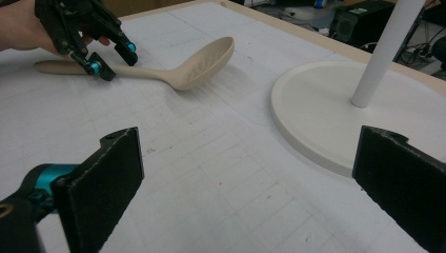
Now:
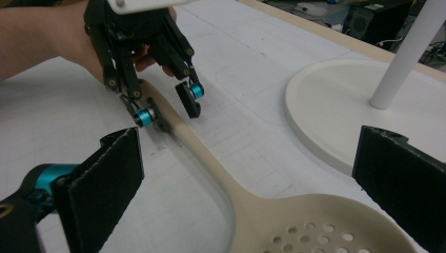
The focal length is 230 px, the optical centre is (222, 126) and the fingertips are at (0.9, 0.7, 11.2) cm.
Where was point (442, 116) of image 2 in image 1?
[418, 113]
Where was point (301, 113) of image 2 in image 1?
[286, 113]
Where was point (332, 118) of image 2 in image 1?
[317, 117]
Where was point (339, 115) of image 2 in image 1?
[323, 114]
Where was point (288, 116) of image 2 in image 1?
[274, 116]
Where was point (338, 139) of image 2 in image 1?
[322, 138]
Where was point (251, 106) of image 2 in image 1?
[239, 108]
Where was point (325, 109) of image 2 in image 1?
[309, 108]
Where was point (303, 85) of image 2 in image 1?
[288, 86]
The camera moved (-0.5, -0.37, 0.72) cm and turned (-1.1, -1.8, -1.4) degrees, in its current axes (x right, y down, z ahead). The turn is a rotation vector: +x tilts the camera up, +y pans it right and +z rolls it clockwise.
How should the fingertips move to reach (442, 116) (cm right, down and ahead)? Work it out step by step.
In image 1: (418, 113)
Lens distortion: small
With the camera's turn undone = (418, 113) rotated by (1.1, 1.8, 1.4) degrees = (431, 113)
Shift in x = 431 - 442 = -11 px
Pixels from centre = 431 - 222 = 209 px
Depth = (focal length * move right - pixels from centre * move ahead) / shift = (230 * (-0.5) - 209 * 0.72) / (-11) = (-115 - 150.48) / (-11) = -265.48 / (-11) = 24.1 cm
Right of the camera ≈ 23.3 cm
Down from the camera ≈ -1.0 cm
From the fingertips = (right, down, depth) - fingertips = (23.3, -1.0, 24.1) - (0.9, 0.7, 11.2) = (22.4, -1.7, 12.9) cm
Between the fingers? no
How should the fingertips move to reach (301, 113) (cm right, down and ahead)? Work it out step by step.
In image 1: (286, 113)
Lens distortion: small
With the camera's turn undone = (286, 113) rotated by (1.1, 1.8, 1.4) degrees = (294, 110)
Shift in x = 294 - 301 = -7 px, too small to triangulate
Depth by eye ≈ 24.8 cm
Right of the camera = (x - centre x) * depth / focal length = (301 - 222) * 24.8 / 230 = 8.5 cm
Down from the camera = (y - centre y) * depth / focal length = (113 - 126) * 24.8 / 230 = -1.4 cm
From the fingertips = (right, down, depth) - fingertips = (8.5, -1.4, 24.8) - (0.9, 0.7, 11.2) = (7.6, -2.1, 13.6) cm
Between the fingers? no
